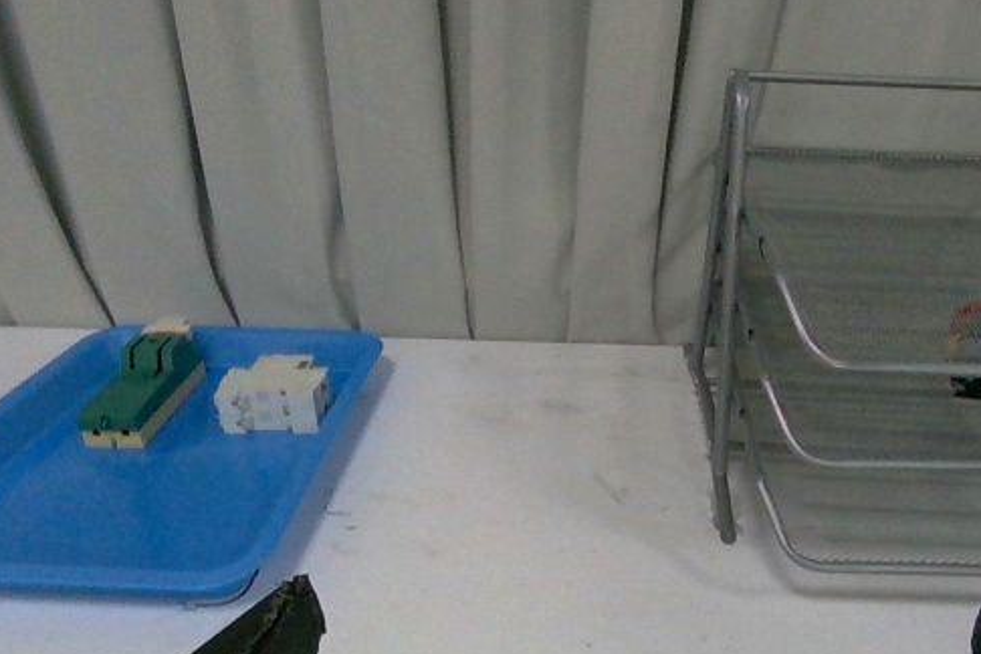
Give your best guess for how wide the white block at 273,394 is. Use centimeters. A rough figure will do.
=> Around 8 cm
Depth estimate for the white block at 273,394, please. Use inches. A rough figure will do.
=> Around 24 in
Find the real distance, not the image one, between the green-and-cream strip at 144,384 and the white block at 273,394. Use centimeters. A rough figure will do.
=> Around 11 cm
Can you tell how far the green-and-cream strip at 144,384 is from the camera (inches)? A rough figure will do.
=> Around 25 in
